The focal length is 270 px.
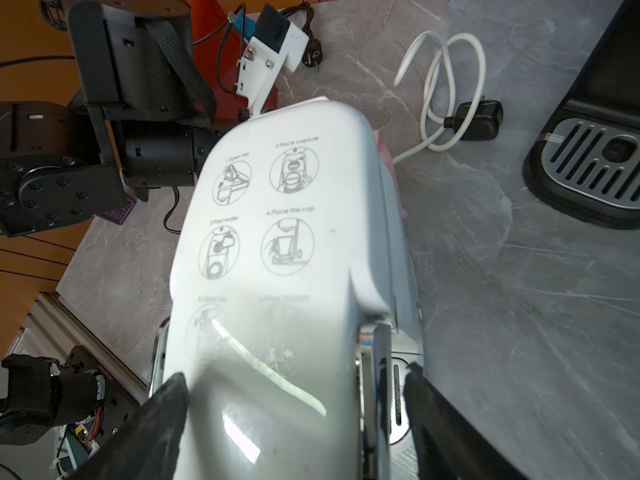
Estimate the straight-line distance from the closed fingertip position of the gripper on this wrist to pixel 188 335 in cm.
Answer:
4.6

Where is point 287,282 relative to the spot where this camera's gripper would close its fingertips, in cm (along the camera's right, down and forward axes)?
(-0.4, -3.4, 0.3)

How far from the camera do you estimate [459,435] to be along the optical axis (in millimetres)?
72

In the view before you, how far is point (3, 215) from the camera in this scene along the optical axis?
0.511ft

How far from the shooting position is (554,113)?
30.5cm

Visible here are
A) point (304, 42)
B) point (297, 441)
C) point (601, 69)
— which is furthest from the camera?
point (601, 69)

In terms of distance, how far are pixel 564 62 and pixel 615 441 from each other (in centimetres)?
36.6

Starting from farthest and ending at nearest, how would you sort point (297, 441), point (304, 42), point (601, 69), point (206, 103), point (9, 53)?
point (9, 53) → point (601, 69) → point (304, 42) → point (206, 103) → point (297, 441)

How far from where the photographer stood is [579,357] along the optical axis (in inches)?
10.07

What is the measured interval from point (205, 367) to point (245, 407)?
0.020 meters

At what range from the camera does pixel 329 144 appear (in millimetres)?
119

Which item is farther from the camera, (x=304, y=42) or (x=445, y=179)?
(x=445, y=179)

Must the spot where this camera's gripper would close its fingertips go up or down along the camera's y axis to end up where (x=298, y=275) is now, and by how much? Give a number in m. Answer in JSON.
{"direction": "up", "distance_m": 0.037}

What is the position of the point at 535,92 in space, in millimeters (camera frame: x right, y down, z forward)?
(257, -166, 343)

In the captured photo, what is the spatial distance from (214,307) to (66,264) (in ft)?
2.389

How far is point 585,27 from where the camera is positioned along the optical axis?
34.9 centimetres

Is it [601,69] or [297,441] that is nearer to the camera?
[297,441]

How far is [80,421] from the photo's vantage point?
379 millimetres

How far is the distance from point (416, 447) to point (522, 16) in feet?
1.669

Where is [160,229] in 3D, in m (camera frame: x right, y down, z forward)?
(-0.304, -0.019, 0.484)

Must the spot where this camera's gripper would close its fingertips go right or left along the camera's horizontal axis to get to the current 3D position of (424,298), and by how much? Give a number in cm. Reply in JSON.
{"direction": "right", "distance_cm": 12.1}

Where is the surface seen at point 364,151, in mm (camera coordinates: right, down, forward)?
(18, -35, 116)

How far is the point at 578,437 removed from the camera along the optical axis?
0.791 feet

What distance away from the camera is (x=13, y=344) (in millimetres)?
523

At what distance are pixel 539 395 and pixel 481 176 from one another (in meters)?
0.210

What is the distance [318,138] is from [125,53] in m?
0.136

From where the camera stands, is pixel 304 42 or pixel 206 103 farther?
pixel 304 42
